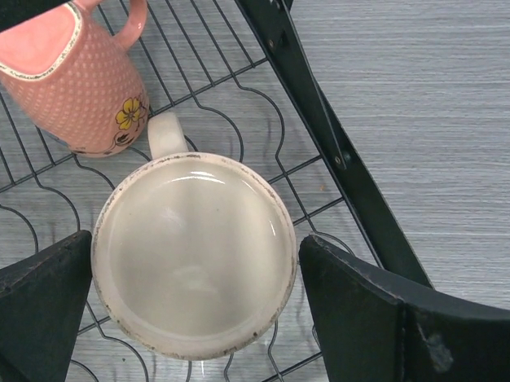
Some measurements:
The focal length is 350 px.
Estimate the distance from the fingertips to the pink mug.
11.2 cm

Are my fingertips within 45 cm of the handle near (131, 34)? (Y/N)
Y

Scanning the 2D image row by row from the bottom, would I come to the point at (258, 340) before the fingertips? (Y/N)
Y

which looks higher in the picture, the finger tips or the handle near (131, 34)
the handle near (131, 34)

